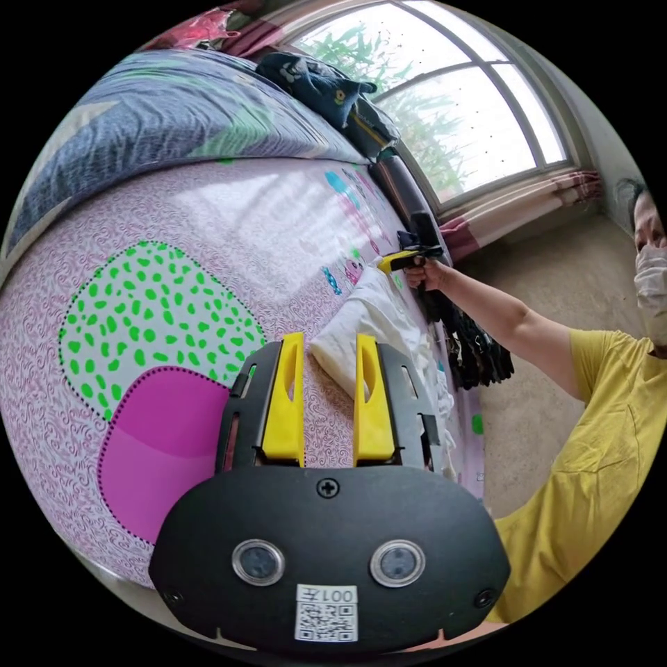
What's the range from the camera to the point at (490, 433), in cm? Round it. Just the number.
74
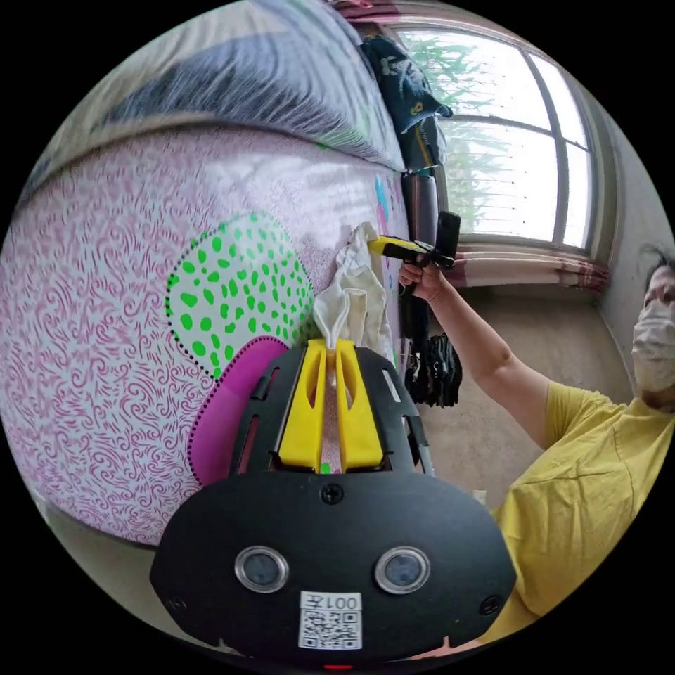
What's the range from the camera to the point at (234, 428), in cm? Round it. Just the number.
10
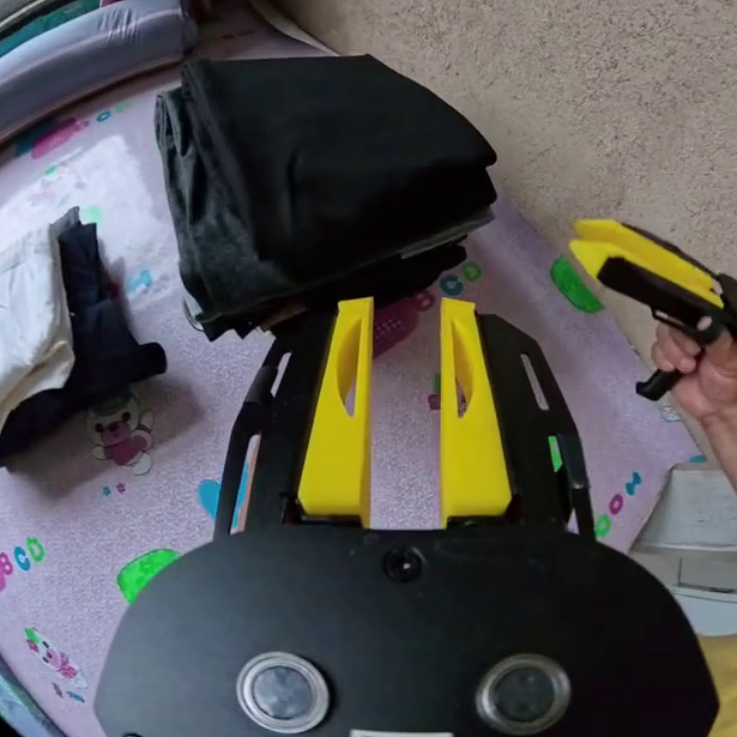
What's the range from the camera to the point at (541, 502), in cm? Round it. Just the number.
6
